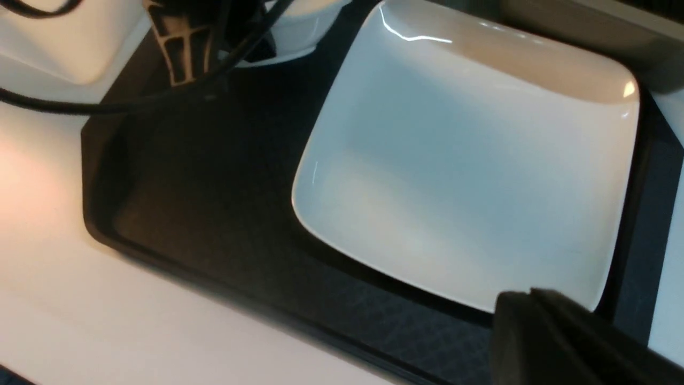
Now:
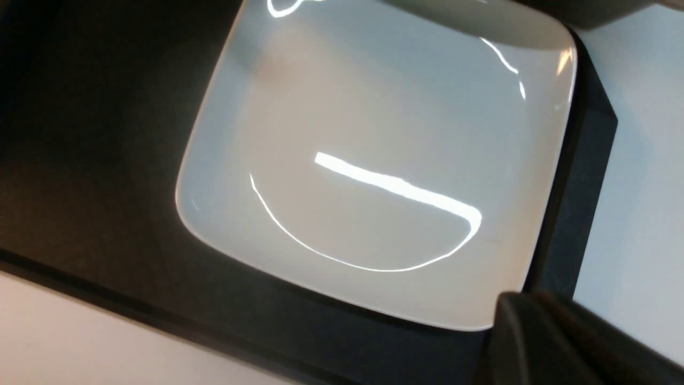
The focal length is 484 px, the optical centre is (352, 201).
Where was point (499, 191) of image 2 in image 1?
[577, 208]
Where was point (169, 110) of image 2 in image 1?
[288, 129]
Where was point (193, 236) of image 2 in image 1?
[305, 229]
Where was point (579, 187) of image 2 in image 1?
[654, 205]
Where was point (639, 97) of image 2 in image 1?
out of view
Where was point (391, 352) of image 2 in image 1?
[478, 347]
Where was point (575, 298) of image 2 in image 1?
[654, 310]
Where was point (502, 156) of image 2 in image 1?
[579, 178]
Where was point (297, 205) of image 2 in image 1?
[394, 211]
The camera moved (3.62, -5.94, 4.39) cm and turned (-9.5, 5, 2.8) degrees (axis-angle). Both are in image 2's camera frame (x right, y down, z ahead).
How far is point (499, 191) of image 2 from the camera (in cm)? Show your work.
Match in image 1: (577, 208)
Lens distortion: small
With the camera's turn undone = (577, 208) rotated by (9.5, -5, -2.8) degrees = (528, 119)
Disparity in y = 119 - 191 = -72 px
Pixels from centre = 119 - 201 = -82 px
Depth = (focal length * move down - pixels from centre * move ahead) / disparity = (484 * (-5.94) - (-82) * 4.39) / (-72) = (-2874.96 - (-359.98)) / (-72) = -2514.98 / (-72) = 34.9 cm
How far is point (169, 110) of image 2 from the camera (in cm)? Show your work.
Match in image 1: (288, 129)
Lens distortion: small
With the camera's turn undone = (288, 129) rotated by (9.5, -5, -2.8) degrees = (235, 47)
Disparity in x = 235 - 169 = 66 px
Pixels from centre = 235 - 352 = -117 px
Depth = (focal length * move right - pixels from centre * move ahead) / disparity = (484 * 3.62 - (-117) * 4.39) / 66 = (1752.08 - (-513.63)) / 66 = 2265.71 / 66 = 34.3 cm
